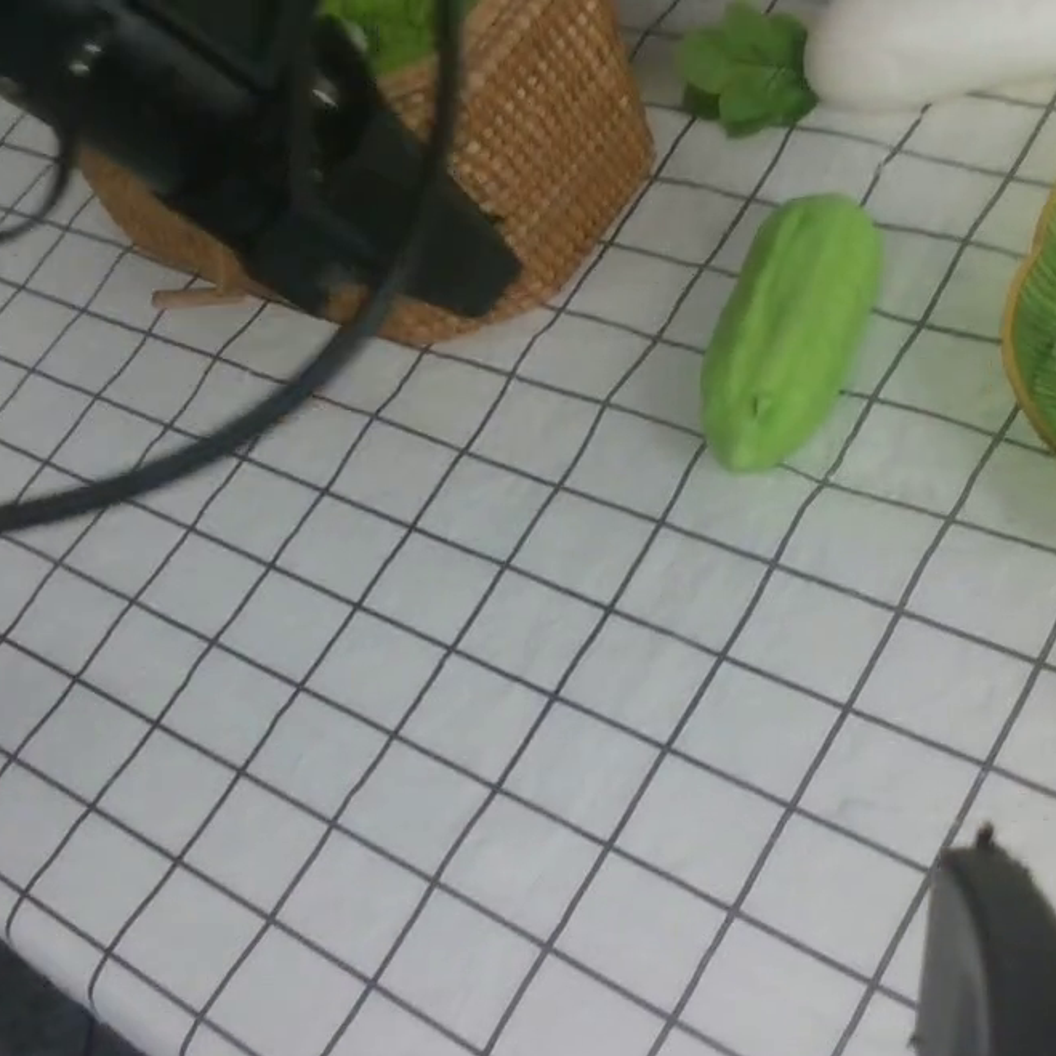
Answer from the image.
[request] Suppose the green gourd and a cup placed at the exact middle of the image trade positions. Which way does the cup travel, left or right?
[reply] Right
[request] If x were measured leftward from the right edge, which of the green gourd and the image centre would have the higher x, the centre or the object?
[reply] The centre
